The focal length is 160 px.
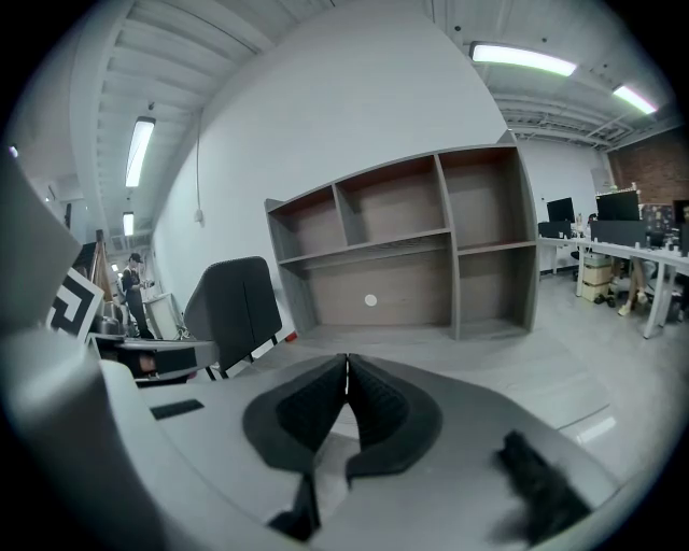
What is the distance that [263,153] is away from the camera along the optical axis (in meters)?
0.692

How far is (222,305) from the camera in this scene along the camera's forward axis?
502mm

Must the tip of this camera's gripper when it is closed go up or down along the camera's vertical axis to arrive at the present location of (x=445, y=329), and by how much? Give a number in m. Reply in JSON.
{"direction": "down", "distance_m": 0.140}

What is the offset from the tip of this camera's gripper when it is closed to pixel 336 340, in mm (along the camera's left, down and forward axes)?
(41, 201, 498)

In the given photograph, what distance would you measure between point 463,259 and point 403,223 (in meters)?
0.244

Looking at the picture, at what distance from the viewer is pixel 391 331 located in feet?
1.922

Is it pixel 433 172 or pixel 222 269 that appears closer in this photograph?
pixel 433 172

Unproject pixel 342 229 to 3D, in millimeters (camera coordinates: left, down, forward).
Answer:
(18, -141, 490)

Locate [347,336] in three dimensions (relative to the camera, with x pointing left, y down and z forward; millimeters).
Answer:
(6, 243, 622)

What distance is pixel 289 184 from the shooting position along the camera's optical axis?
2.209 ft

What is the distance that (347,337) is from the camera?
2.011 ft

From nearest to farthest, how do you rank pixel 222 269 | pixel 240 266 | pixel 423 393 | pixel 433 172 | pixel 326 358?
pixel 423 393, pixel 326 358, pixel 433 172, pixel 222 269, pixel 240 266

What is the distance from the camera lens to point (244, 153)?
2.437 ft

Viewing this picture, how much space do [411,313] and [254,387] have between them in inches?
24.46

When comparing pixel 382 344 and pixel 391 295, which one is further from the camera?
pixel 391 295

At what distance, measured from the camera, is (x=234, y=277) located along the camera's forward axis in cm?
54.8

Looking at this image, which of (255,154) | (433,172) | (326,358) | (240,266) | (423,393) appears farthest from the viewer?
(255,154)

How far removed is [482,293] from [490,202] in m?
0.312

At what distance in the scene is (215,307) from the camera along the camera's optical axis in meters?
0.477

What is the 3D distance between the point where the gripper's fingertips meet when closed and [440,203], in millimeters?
505

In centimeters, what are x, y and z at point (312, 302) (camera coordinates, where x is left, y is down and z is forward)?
(17.5, 13.4, 76.9)

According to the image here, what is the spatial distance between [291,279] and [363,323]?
368 millimetres

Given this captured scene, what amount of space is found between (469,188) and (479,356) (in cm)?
51.5

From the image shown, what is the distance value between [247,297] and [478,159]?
0.970 m

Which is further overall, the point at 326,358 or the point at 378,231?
the point at 378,231

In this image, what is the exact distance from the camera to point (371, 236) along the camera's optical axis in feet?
1.936

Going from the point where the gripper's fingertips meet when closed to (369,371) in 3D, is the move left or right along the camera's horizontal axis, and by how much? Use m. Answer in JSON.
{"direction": "right", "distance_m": 0.019}
